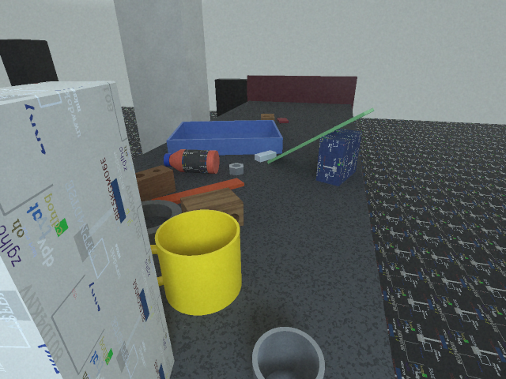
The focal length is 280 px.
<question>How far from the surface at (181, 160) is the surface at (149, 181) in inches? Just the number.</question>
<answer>4.8</answer>
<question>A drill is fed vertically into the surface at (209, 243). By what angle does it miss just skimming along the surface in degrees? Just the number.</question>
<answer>0</answer>
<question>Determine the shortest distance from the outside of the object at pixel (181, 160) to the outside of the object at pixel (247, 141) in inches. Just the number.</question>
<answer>3.4</answer>
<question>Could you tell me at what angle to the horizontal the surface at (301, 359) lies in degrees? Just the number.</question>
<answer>85</answer>
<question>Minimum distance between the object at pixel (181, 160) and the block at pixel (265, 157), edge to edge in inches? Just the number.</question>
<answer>4.0</answer>
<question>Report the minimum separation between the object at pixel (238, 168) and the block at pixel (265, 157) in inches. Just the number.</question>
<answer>2.7</answer>
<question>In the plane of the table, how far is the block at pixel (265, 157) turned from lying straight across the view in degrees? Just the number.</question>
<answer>38</answer>
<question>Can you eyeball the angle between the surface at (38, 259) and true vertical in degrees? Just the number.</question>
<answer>0</answer>
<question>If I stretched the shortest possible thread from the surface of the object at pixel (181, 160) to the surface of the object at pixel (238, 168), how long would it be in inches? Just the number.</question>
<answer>1.1</answer>
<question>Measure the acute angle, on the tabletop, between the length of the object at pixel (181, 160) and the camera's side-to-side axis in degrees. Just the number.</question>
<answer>8</answer>
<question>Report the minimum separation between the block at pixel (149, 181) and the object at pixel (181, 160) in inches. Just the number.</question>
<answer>2.2</answer>
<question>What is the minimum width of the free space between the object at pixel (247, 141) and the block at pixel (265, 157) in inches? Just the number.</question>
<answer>0.6</answer>
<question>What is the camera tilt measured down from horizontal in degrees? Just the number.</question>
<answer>26</answer>
